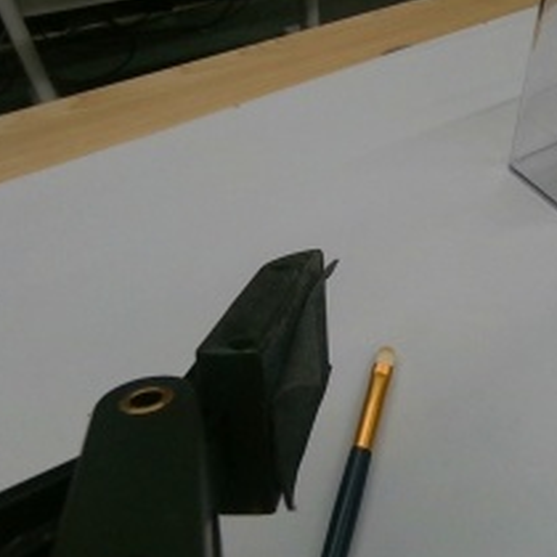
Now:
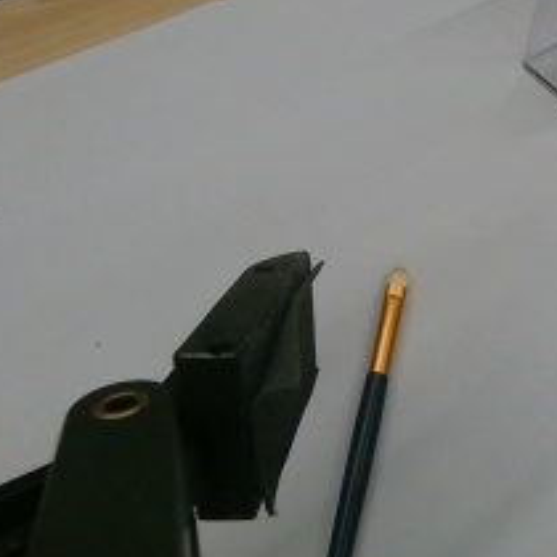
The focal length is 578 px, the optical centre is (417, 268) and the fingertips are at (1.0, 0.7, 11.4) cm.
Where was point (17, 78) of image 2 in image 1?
[43, 170]
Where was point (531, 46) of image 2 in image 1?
[516, 150]
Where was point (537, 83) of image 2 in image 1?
[521, 183]
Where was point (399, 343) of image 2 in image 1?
[383, 419]
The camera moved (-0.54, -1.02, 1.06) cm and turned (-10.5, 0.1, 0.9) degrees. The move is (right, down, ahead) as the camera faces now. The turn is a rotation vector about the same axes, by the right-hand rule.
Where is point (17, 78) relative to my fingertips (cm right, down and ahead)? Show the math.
Match in image 1: (43, 170)
Lens distortion: small, but the parallax is too slight for a reliable depth
Depth by eye ≈ 26.4 cm
Right of the camera ≈ -18.5 cm
Down from the camera ≈ -8.8 cm
From the fingertips = (right, down, depth) − fingertips = (-18.5, -8.8, 26.4) − (1.0, 0.7, 11.4) = (-19.5, -9.5, 15.0) cm
If I closed now, would that point be between the fingertips? no
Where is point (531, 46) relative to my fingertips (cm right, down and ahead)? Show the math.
Match in image 1: (516, 150)
Lens distortion: small, but the parallax is too slight for a reliable depth
Depth by eye ≈ 27.4 cm
Right of the camera = (x − centre x) × depth / focal length = (531 − 417) × 27.4 / 578 = 5.4 cm
Down from the camera = (y − centre y) × depth / focal length = (46 − 268) × 27.4 / 578 = -10.5 cm
From the fingertips = (right, down, depth) − fingertips = (5.4, -10.5, 27.4) − (1.0, 0.7, 11.4) = (4.4, -11.2, 16.0) cm
If I closed now, would that point be between the fingertips? no
